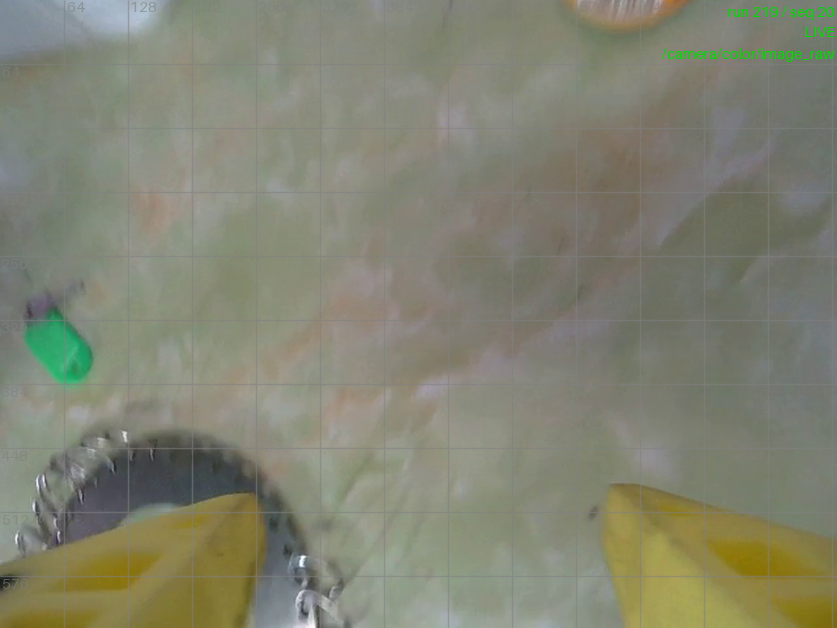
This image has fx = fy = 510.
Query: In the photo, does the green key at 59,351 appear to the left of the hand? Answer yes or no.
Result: Yes.
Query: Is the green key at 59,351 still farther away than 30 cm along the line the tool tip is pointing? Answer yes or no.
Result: No.
